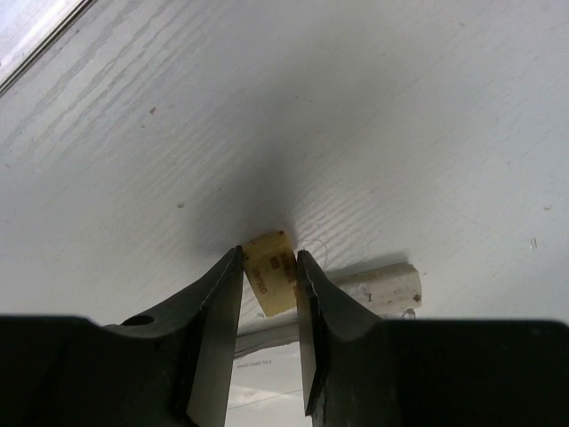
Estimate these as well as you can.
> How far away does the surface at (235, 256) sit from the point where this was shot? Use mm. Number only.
132
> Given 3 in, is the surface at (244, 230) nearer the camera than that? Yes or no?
No
